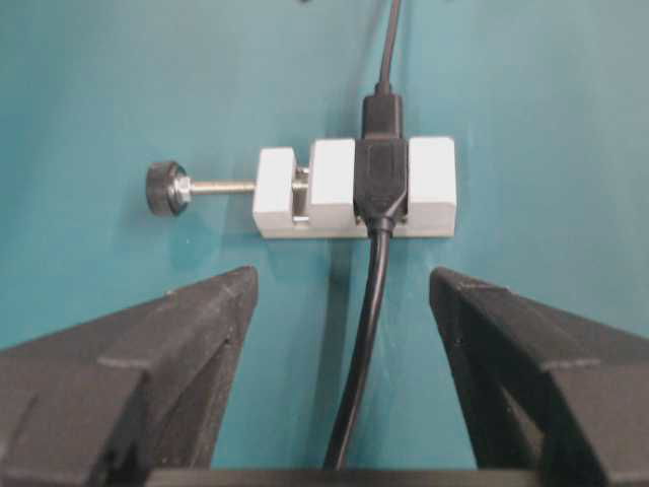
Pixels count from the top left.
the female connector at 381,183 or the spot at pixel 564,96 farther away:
spot at pixel 564,96
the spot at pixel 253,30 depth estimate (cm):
27.7
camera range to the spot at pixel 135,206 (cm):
23.8
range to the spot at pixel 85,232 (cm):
23.5
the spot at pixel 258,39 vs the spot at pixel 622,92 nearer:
spot at pixel 622,92
